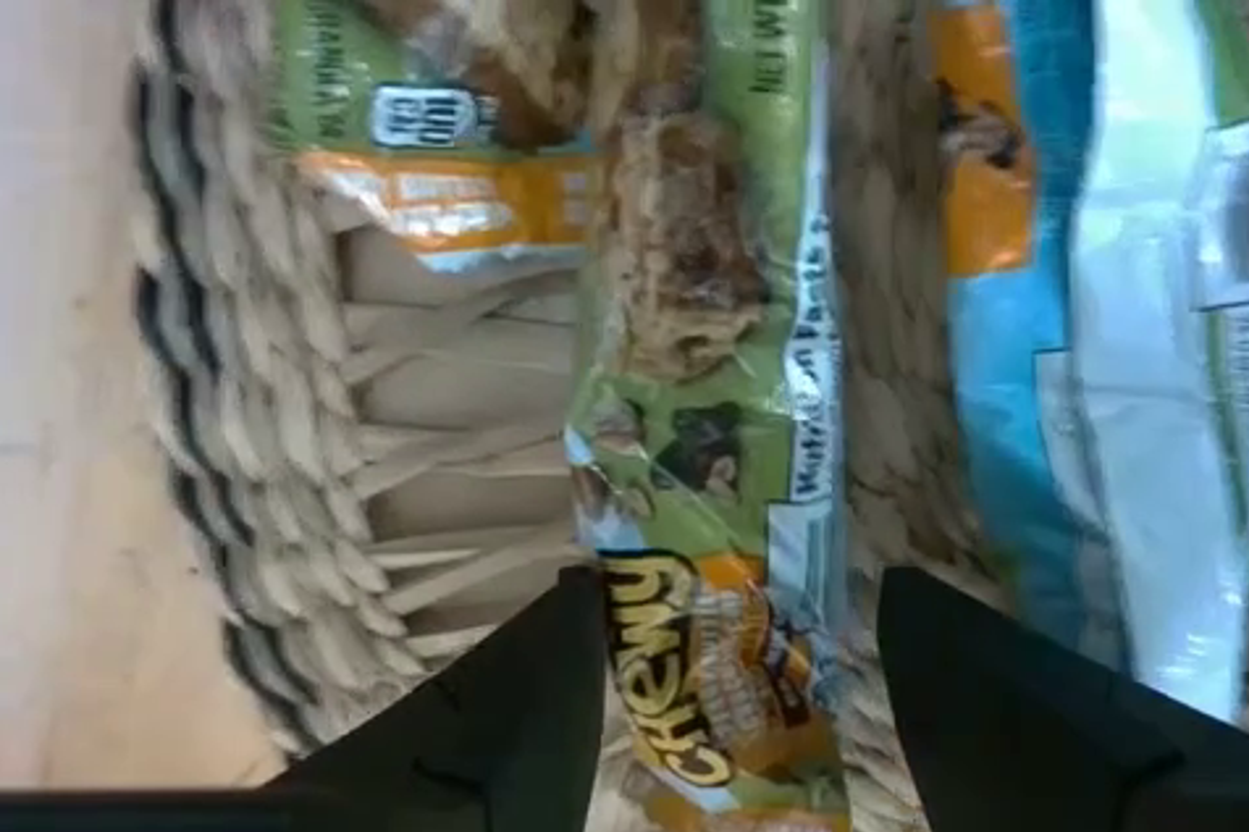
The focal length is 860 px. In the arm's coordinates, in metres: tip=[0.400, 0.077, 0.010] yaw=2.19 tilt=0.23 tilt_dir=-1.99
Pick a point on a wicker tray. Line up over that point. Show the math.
Wicker tray: pixel (279, 499)
Spot straight below the gripper: (761, 611)
Offset right in the image ≈ -0.071 m
Offset up in the image ≈ 0.011 m
Image right, in the arm's axes = (cos(yaw), sin(yaw)) = (cos(2.19), sin(2.19)) = (-0.580, 0.814)
Image up, in the arm's axes = (-sin(yaw), cos(yaw)) = (-0.814, -0.580)
Move = offset right × image right + offset up × image up = -0.071 × (-0.580, 0.814) + 0.011 × (-0.814, -0.580) = (0.032, -0.064) m
Goal = tip + move = (0.400, 0.077) + (0.032, -0.064) = (0.432, 0.013) m
Distance to move = √(0.032² + (-0.064)²) = 0.072 m
Lined up to begin with (within 0.02 m)? 0.072 ≥ 0.02, so no
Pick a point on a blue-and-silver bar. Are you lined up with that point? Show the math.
Blue-and-silver bar: pixel (1155, 342)
Spot straight below the gripper: (761, 611)
Offset right in the image ≈ 0.042 m
Offset up in the image ≈ 0.035 m
Image right, in the arm's axes = (cos(yaw), sin(yaw)) = (cos(2.19), sin(2.19)) = (-0.580, 0.814)
Image up, in the arm's axes = (-sin(yaw), cos(yaw)) = (-0.814, -0.580)
Move = offset right × image right + offset up × image up = 0.042 × (-0.580, 0.814) + 0.035 × (-0.814, -0.580) = (-0.053, 0.014) m
Goal = tip + move = (0.400, 0.077) + (-0.053, 0.014) = (0.347, 0.091) m
Distance to move = √((-0.053)² + 0.014²) = 0.055 m
Lined up (within 0.02 m)? 0.055 ≥ 0.02, so no
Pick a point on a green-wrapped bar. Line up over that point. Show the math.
Green-wrapped bar: pixel (715, 499)
Spot straight below the gripper: (761, 611)
Offset right in the image ≈ -0.005 m
Offset up in the image ≈ 0.017 m
Image right, in the arm's axes = (cos(yaw), sin(yaw)) = (cos(2.19), sin(2.19)) = (-0.580, 0.814)
Image up, in the arm's axes = (-sin(yaw), cos(yaw)) = (-0.814, -0.580)
Move = offset right × image right + offset up × image up = -0.005 × (-0.580, 0.814) + 0.017 × (-0.814, -0.580) = (-0.011, -0.014) m
Goal = tip + move = (0.400, 0.077) + (-0.011, -0.014) = (0.389, 0.063) m
Distance to move = √((-0.011)² + (-0.014)²) = 0.018 m
Lined up to begin with (within 0.02 m)? 0.018 < 0.02, so yes
